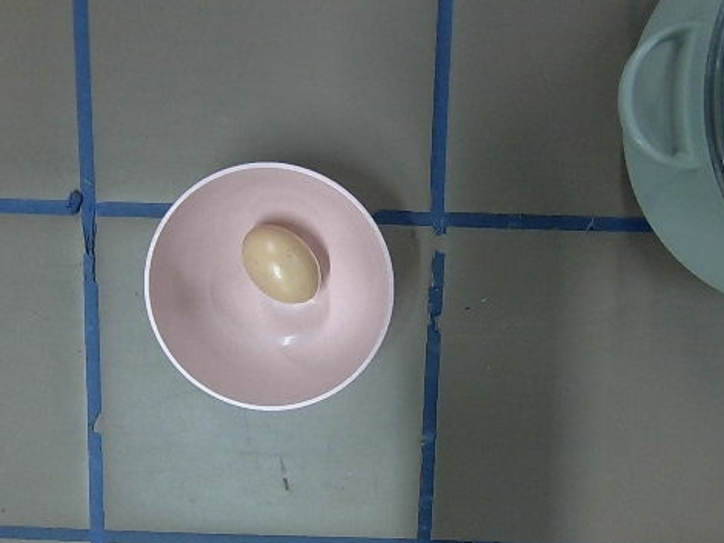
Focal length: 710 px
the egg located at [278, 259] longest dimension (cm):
5.8
